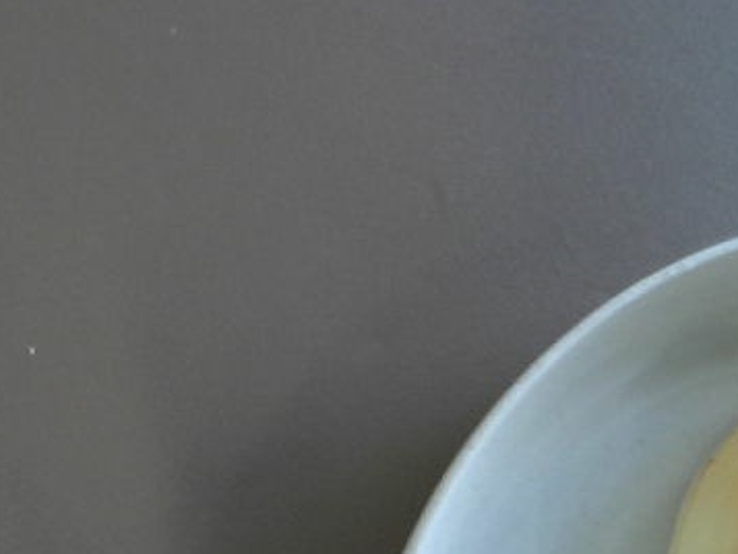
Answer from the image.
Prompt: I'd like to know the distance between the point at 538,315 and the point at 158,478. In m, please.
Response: 0.080 metres.

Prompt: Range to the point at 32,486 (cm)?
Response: 16.5 centimetres.

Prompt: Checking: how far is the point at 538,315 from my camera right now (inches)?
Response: 7.6 inches.

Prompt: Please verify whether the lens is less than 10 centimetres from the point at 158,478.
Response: No.

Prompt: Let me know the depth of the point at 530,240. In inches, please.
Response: 7.7 inches.

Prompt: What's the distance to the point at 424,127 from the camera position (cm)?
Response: 19.3 centimetres.

